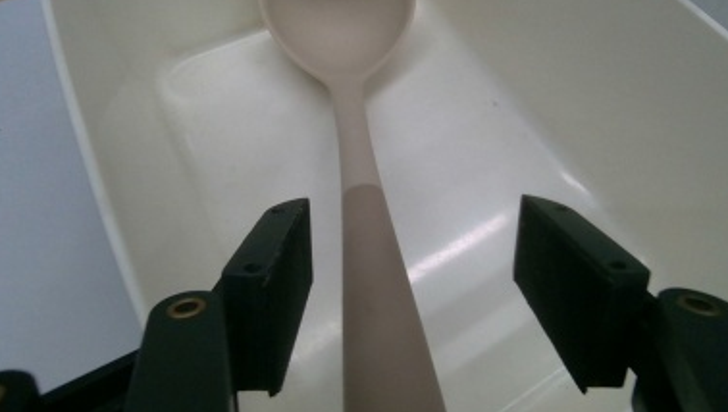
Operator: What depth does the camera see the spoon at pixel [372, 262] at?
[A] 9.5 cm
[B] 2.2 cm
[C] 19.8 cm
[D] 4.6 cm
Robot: A
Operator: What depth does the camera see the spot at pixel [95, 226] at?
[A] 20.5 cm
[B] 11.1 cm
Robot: A
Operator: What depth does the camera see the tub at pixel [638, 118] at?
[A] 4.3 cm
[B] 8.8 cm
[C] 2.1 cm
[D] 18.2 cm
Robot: D
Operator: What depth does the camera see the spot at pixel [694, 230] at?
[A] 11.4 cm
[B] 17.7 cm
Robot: B
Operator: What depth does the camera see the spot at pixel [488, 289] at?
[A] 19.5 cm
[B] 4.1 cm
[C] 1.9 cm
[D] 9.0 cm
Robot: A
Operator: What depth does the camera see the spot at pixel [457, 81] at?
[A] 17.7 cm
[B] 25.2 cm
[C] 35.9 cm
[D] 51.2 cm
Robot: B
